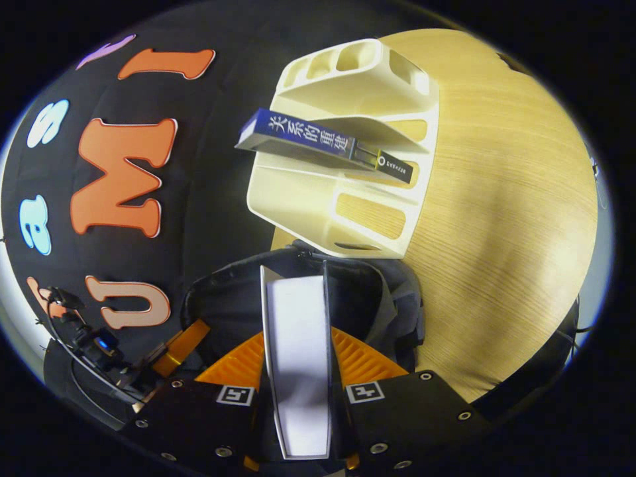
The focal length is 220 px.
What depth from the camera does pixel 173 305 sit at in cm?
60.0

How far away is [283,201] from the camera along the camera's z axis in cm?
40.8

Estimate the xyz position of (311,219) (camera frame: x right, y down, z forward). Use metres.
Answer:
(-0.013, -0.041, 0.407)

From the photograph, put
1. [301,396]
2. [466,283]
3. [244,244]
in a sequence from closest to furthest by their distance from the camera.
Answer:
[301,396] < [466,283] < [244,244]

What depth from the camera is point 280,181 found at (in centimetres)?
39.1

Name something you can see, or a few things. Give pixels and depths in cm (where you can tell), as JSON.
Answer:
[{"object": "open schoolbag", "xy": [377, 298]}, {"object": "cream bookshelf", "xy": [330, 212], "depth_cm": 45.8}, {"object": "light wooden table", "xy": [503, 199]}]

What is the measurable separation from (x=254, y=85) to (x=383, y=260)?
2.137 ft

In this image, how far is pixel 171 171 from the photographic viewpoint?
17.67 inches

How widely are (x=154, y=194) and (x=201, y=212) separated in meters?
0.159

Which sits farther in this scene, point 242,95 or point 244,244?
point 244,244

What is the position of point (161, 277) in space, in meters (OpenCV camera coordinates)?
(-0.508, 0.146, 0.547)

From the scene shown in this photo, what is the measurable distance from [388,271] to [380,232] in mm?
88

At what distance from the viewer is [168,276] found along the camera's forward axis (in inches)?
22.11

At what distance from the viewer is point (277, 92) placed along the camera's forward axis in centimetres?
29.9

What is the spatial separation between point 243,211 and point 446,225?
1.894 ft

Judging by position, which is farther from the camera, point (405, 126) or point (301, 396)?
point (405, 126)

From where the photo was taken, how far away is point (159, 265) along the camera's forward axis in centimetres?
53.0

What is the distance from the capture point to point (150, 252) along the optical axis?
19.53 inches
